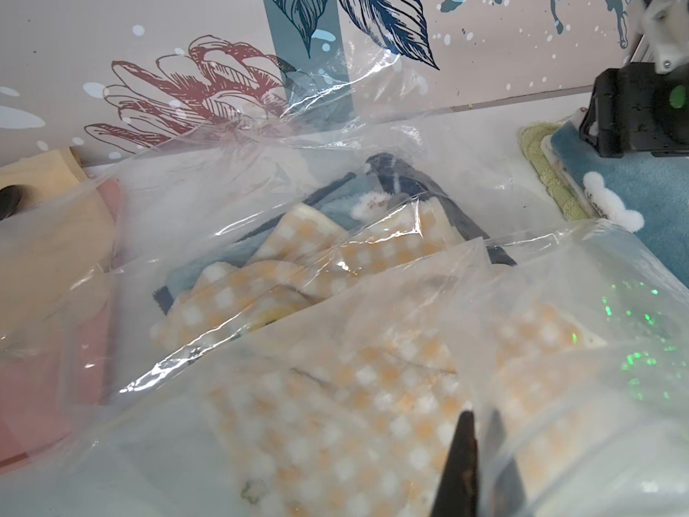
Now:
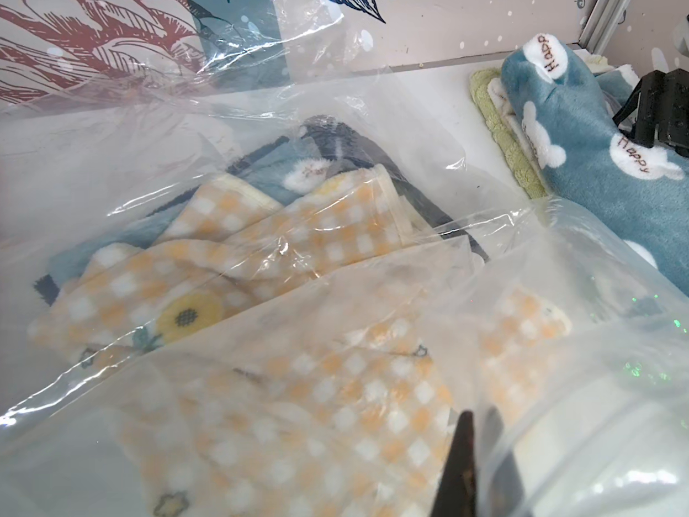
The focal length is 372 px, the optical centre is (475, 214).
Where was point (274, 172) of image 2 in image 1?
[343, 204]
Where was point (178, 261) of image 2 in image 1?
[266, 279]
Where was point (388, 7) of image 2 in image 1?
[443, 56]
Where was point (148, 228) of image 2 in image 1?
[242, 250]
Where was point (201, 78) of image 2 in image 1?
[282, 120]
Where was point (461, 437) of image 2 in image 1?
on the gripper
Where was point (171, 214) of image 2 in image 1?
[260, 239]
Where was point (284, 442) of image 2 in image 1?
[347, 444]
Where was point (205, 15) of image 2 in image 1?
[290, 70]
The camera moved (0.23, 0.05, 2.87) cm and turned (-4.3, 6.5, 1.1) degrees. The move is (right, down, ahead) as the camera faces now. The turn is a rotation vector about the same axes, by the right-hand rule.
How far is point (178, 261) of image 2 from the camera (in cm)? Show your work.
Match in image 1: (266, 279)
Lens distortion: small
Corrected for the turn = (266, 279) rotated by (4.3, -6.5, -1.1) degrees = (210, 259)
Shift in x = 210 - 178 = 32 px
Pixels from centre = 210 - 475 = -265 px
Depth = (focal length * move right - pixels from centre * move ahead) / shift = (372 * 0.23 - (-265) * 2.87) / 32 = (85.56 - (-760.55)) / 32 = 846.11 / 32 = 26.4 cm
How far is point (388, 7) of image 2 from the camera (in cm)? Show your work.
Match in image 1: (443, 56)
Lens distortion: small, but non-square pixels can throw off triangulation
Estimated depth ≈ 51.2 cm
